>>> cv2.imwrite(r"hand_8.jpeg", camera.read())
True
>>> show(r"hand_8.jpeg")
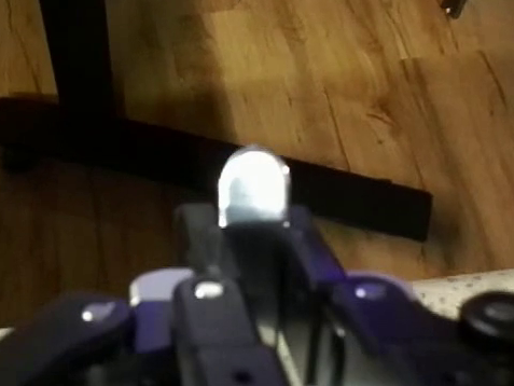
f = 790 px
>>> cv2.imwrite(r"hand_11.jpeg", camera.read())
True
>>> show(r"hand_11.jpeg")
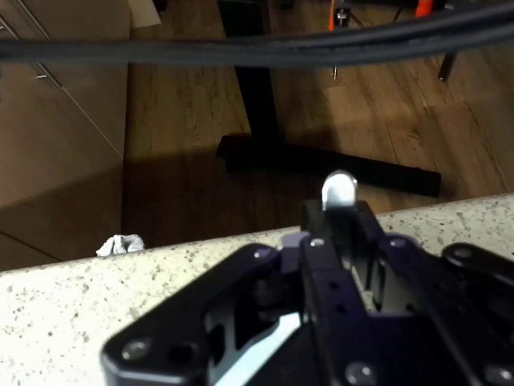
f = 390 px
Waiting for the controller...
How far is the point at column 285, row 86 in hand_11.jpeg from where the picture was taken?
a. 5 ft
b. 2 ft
a. 5 ft
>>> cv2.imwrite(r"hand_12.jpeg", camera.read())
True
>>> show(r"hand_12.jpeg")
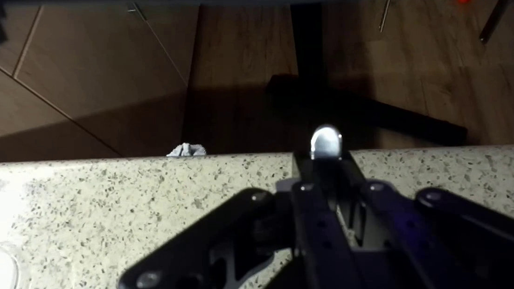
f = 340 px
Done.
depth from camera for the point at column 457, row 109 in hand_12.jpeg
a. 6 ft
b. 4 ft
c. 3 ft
b. 4 ft
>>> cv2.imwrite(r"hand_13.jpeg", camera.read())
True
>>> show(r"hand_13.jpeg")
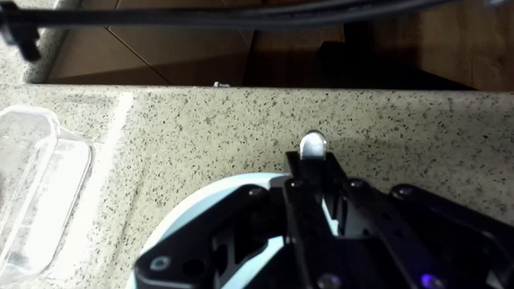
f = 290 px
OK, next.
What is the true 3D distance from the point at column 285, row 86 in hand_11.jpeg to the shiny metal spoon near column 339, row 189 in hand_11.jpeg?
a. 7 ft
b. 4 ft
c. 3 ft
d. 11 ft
b. 4 ft
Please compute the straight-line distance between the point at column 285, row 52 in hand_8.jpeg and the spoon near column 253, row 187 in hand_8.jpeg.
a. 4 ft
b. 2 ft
a. 4 ft
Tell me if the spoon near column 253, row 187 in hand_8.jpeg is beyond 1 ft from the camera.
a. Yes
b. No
b. No
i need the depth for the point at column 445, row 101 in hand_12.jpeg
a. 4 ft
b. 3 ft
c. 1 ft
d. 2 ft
a. 4 ft
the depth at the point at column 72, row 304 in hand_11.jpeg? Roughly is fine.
1 ft
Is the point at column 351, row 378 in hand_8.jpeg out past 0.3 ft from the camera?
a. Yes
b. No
a. Yes
